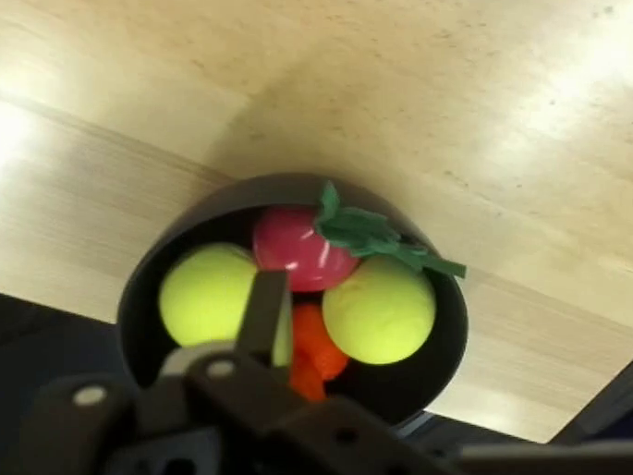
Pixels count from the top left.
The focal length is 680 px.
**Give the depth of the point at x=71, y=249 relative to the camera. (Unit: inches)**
About 15.3 inches.

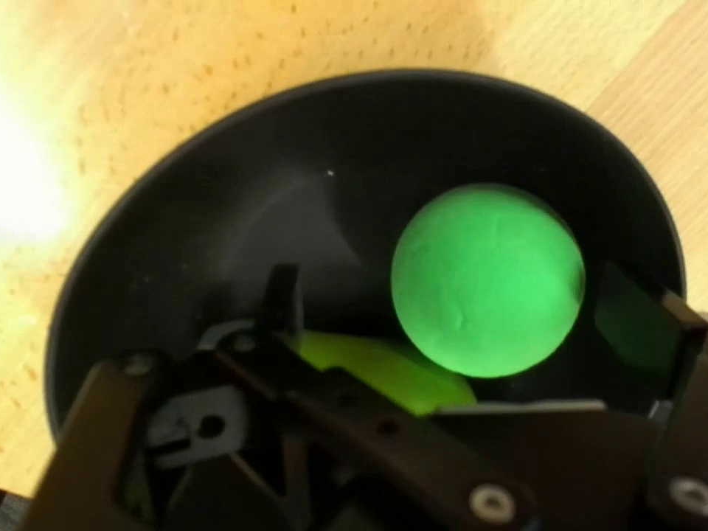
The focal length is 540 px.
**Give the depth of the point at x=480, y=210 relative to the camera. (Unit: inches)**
About 6.0 inches.

